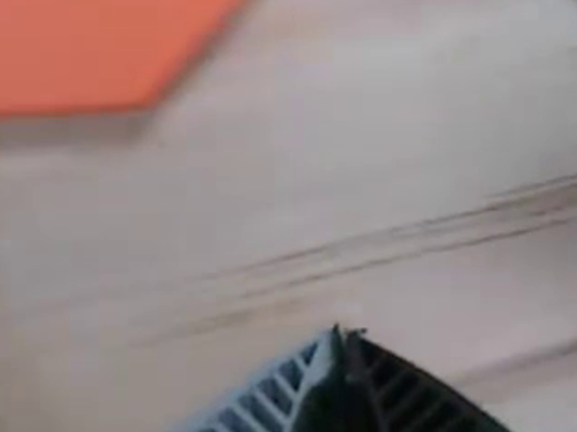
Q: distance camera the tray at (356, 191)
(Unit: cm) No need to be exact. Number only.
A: 13
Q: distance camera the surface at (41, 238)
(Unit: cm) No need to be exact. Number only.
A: 13
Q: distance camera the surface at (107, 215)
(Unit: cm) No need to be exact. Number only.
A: 13
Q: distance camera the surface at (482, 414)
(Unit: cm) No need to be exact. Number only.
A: 11
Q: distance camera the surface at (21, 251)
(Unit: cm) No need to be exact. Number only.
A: 13
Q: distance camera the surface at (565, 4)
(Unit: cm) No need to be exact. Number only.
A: 12
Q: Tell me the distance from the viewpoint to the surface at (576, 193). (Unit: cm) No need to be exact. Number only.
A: 13
